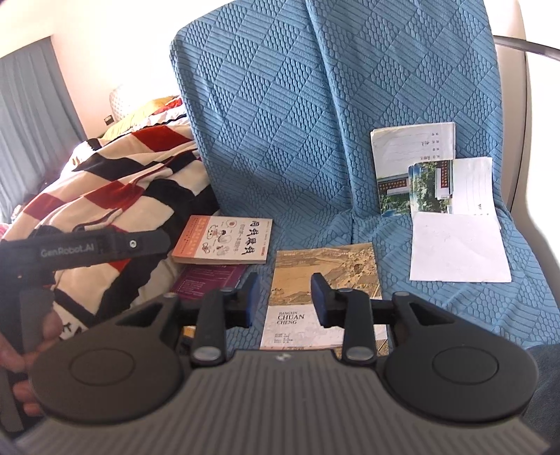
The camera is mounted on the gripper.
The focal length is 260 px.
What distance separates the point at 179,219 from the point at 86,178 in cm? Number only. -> 34.7
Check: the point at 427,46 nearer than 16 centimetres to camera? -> No.
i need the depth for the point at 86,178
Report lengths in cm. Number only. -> 59.2
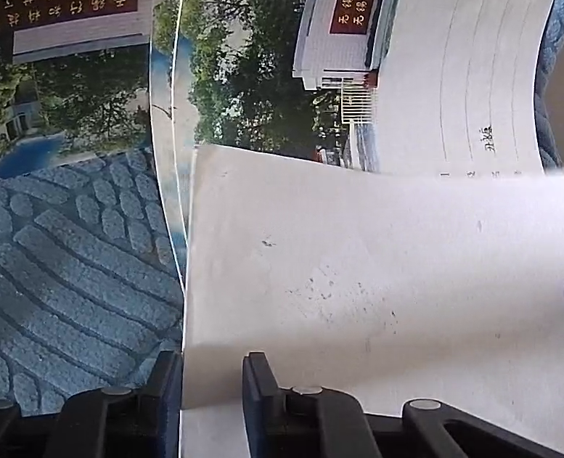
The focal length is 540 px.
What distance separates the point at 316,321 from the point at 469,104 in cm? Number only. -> 13.6
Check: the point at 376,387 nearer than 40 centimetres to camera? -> Yes.
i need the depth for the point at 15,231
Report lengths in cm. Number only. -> 17.8
